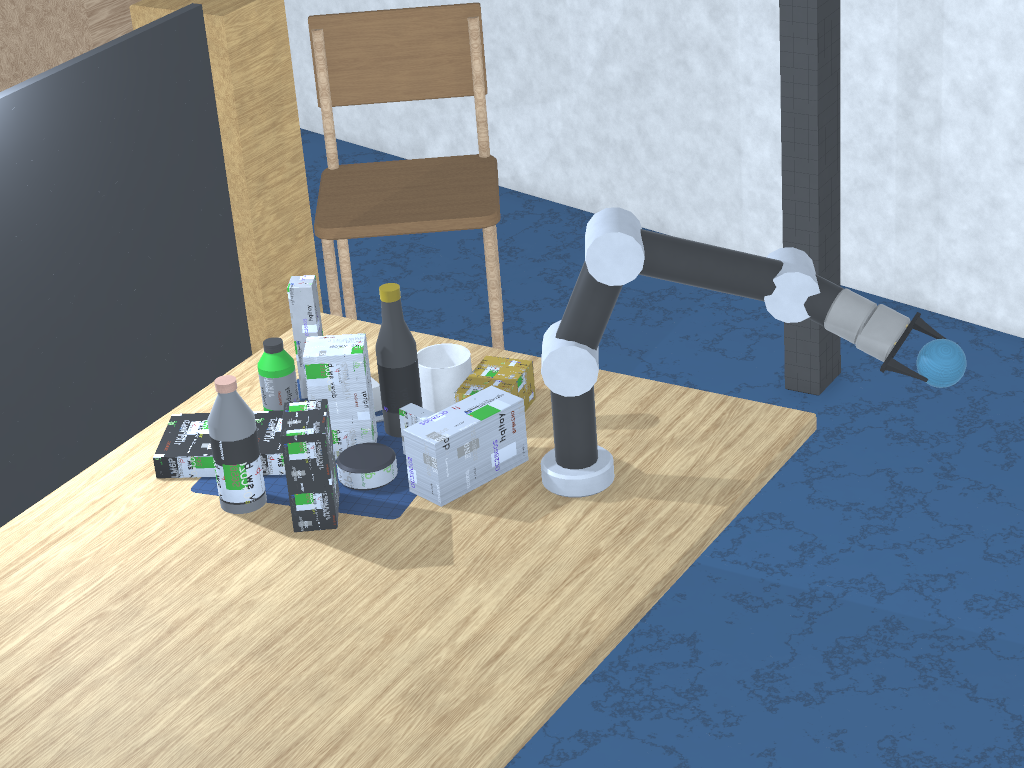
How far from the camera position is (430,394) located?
3161 millimetres

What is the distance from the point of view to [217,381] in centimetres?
289.8

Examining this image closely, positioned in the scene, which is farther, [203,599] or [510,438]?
[510,438]

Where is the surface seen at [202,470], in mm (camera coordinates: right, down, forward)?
(-448, 125, 3057)

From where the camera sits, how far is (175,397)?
11.553 ft

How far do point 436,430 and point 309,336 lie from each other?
0.38 metres

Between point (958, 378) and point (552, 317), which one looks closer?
point (958, 378)

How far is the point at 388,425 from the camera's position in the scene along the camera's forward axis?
3.13m

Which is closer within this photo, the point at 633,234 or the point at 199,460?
the point at 633,234

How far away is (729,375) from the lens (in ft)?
16.82

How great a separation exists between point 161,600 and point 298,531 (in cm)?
22.6

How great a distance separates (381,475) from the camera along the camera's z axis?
9.793 feet

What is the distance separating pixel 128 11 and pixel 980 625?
279.2 cm

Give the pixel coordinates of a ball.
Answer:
(941, 363)

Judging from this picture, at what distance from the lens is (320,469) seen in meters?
2.86

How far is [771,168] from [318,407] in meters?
2.88

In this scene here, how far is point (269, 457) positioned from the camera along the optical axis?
3.04 meters

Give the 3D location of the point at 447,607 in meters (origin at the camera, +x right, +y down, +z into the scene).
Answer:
(-0.083, 0.287, 2.710)
